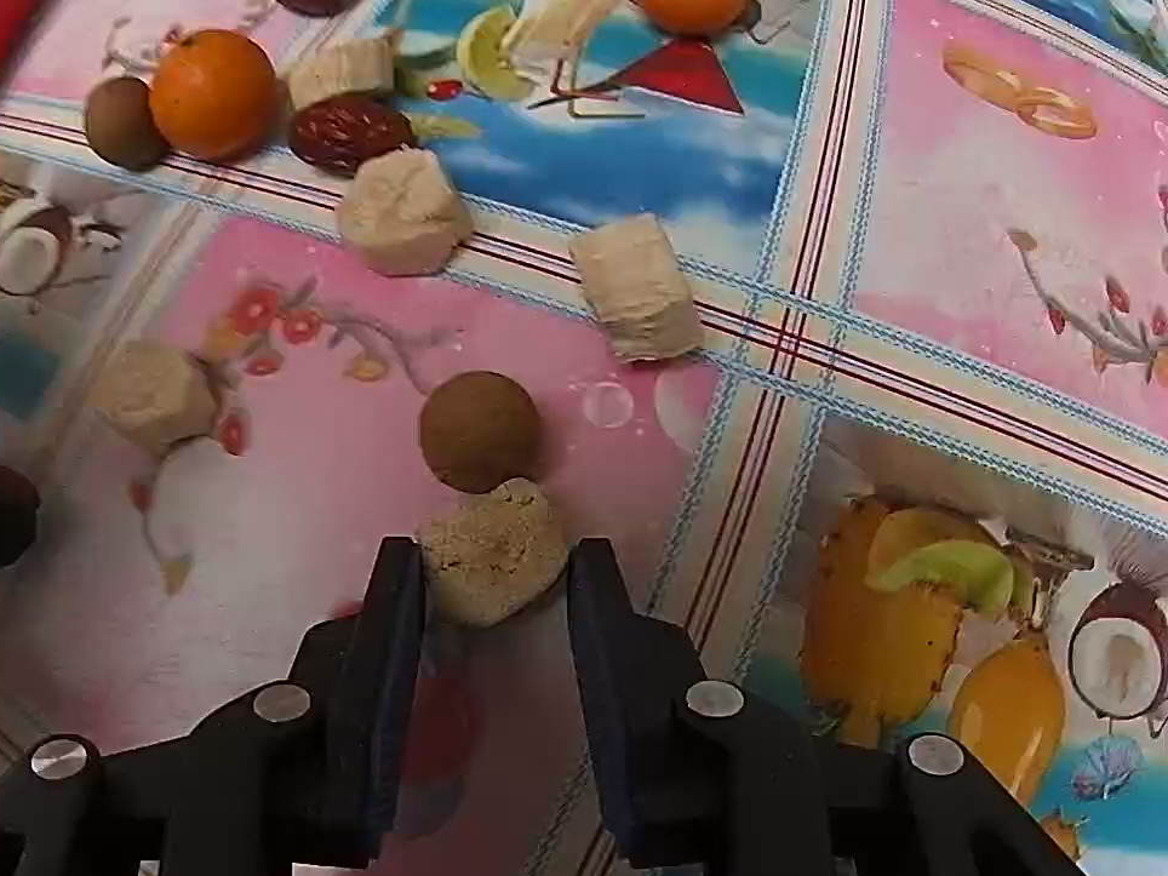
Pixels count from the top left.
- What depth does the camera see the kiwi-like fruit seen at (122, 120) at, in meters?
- The kiwi-like fruit seen at (122, 120) sits about 0.171 meters away.
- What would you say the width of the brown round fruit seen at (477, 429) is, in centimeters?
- Probably around 2.2 centimeters.
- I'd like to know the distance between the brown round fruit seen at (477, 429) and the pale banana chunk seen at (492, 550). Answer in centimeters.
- Straight line: 2.1 centimeters.
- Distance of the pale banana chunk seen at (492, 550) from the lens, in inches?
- The camera is 4.9 inches from the pale banana chunk seen at (492, 550).
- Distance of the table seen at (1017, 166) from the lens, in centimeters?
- Roughly 15.7 centimeters from the viewpoint.
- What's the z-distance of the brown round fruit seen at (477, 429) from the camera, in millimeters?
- It's roughly 126 millimeters from the lens.
